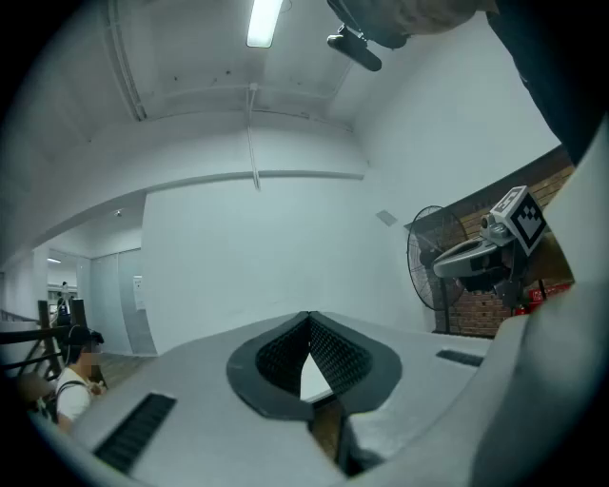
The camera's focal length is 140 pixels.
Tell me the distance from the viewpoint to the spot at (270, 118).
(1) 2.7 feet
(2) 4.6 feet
2
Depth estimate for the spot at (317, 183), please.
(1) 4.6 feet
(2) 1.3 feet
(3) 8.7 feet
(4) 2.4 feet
1
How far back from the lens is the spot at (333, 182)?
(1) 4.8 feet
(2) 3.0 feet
1
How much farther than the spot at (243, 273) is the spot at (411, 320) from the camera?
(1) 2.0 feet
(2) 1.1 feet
2
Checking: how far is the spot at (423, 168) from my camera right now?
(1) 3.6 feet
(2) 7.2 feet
1
